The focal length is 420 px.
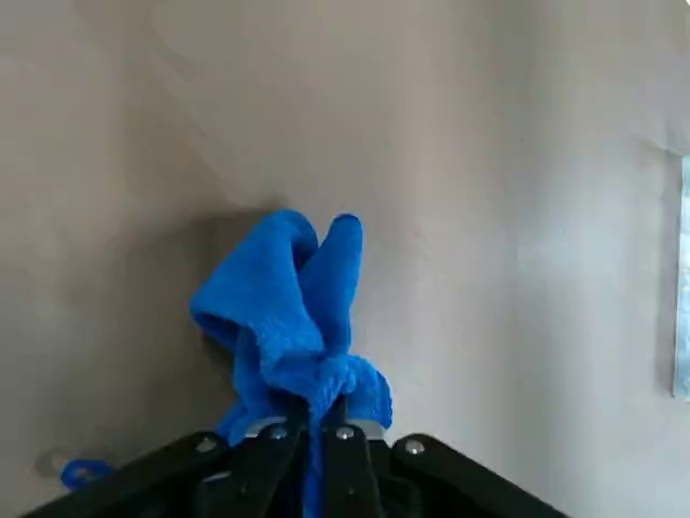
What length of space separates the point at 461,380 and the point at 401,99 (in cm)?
19.3

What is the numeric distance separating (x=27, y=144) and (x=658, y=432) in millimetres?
654

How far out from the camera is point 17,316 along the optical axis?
0.489 ft

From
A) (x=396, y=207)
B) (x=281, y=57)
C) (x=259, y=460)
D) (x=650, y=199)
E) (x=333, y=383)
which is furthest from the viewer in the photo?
(x=650, y=199)

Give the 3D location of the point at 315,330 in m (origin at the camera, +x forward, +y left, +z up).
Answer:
(0.142, 0.011, -0.022)

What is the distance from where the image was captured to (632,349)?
1.519 feet

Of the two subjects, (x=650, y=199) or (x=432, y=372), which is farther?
(x=650, y=199)

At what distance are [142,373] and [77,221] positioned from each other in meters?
0.066

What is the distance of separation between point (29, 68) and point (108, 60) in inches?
1.08

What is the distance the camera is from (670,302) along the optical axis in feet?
1.779

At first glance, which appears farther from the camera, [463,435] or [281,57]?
[463,435]

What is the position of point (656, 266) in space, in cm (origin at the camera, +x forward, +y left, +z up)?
(51.9, -38.7, -0.1)

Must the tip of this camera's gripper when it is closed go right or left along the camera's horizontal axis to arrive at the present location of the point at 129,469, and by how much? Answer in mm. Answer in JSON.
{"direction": "left", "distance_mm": 41}

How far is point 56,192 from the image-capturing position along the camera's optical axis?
15.7 centimetres

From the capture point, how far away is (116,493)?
0.086 metres

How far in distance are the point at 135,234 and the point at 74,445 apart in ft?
0.274

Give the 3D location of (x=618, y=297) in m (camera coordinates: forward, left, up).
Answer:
(0.448, -0.293, -0.035)

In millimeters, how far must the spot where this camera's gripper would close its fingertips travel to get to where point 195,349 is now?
66

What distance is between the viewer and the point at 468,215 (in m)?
0.301

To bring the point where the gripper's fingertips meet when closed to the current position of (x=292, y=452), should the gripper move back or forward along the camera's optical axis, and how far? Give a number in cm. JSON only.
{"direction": "back", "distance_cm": 5.2}

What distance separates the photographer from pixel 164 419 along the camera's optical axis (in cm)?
17.5

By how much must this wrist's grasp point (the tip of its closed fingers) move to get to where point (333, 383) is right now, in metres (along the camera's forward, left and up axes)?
(-0.026, -0.004, 0.014)

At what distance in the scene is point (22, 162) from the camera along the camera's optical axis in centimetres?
15.2

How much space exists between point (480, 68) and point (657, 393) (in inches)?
17.62

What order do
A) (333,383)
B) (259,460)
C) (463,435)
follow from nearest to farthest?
(259,460)
(333,383)
(463,435)

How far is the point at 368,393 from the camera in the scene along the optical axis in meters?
0.136

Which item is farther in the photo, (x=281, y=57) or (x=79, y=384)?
(x=281, y=57)
